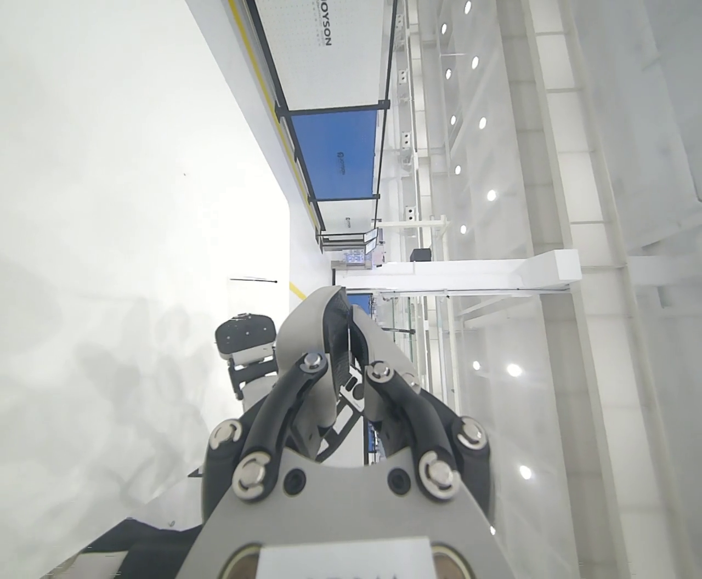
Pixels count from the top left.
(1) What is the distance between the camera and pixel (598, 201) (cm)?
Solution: 250.8 cm from the camera.
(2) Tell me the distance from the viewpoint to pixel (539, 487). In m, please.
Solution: It's 2.880 m away.
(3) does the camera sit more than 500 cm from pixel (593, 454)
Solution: nope
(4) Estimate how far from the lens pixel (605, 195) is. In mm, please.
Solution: About 2442 mm.
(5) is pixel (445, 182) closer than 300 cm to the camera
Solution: nope
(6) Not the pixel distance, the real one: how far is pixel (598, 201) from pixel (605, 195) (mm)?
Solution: I'd say 76 mm.
